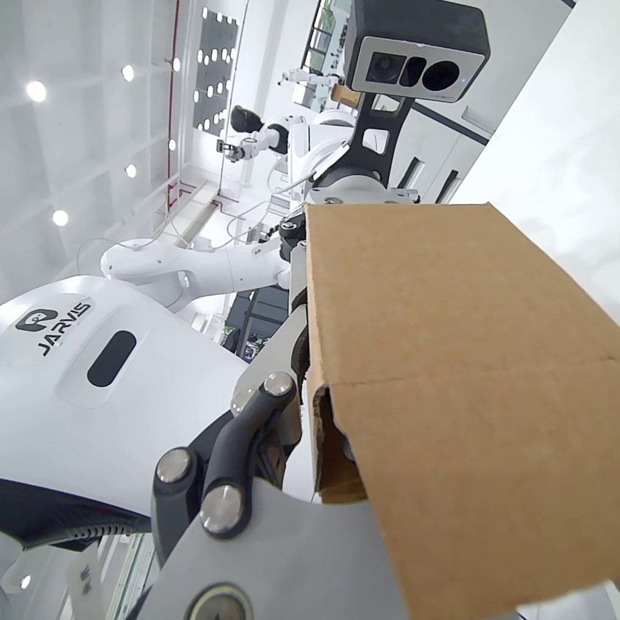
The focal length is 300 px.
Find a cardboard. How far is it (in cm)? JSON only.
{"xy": [526, 455], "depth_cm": 5.4}
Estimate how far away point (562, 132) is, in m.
0.41
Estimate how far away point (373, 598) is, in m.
0.04
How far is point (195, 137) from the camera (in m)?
5.91
